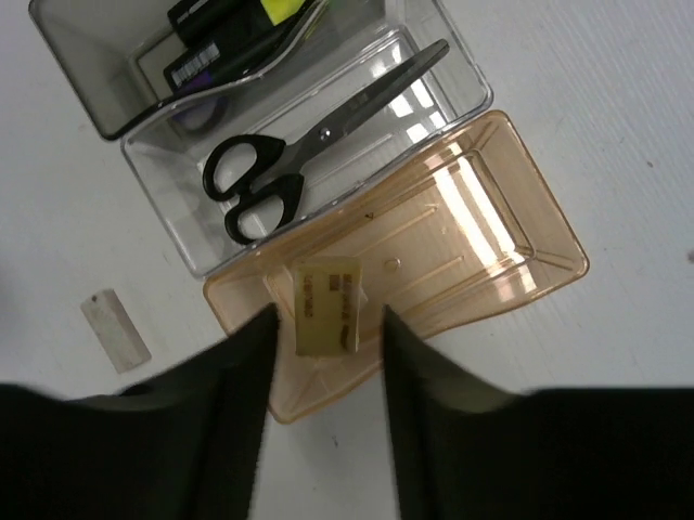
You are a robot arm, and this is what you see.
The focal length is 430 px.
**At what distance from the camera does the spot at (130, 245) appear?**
Around 28.1 centimetres.

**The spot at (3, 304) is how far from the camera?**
Around 30.2 centimetres.

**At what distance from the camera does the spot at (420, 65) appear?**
Around 19.0 centimetres.

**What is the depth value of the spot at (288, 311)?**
Around 26.8 centimetres.

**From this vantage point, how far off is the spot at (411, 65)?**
Around 19.1 centimetres.

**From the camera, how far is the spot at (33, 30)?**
Around 27.7 centimetres.

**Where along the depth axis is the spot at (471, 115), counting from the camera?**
Around 17.9 centimetres.

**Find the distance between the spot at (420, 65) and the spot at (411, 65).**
Around 0.4 centimetres.

